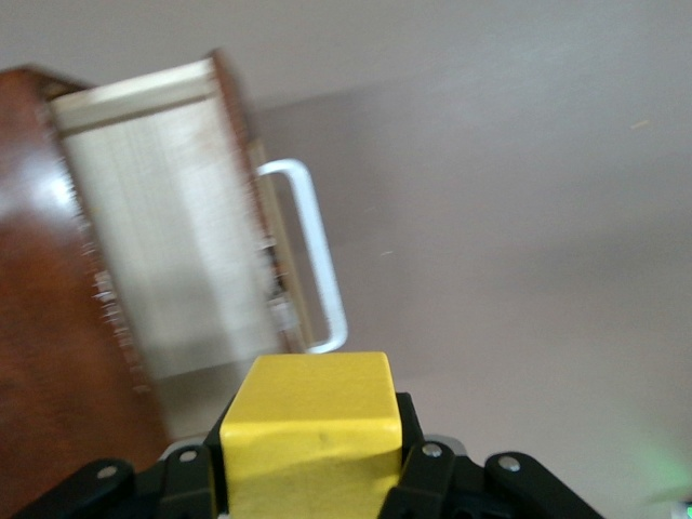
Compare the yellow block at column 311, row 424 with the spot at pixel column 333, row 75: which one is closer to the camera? yellow block at column 311, row 424
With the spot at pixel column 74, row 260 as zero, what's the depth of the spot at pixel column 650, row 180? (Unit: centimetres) 17.9
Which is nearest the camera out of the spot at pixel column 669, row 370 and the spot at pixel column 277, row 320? spot at pixel column 277, row 320
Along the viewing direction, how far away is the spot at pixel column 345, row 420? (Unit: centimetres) 11.6
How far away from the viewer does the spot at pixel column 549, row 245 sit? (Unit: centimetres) 48.9
